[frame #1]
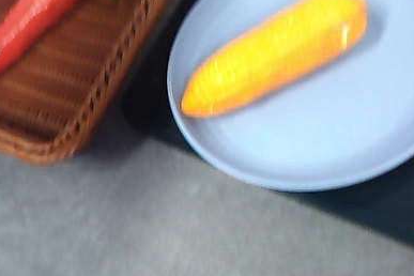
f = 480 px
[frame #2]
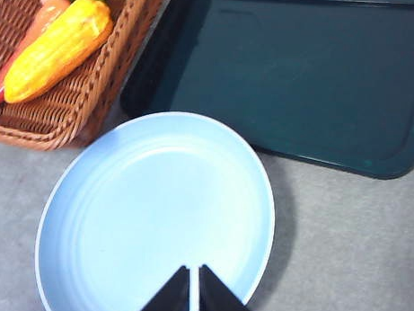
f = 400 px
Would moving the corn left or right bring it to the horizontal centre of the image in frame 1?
left

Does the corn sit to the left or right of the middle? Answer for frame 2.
left

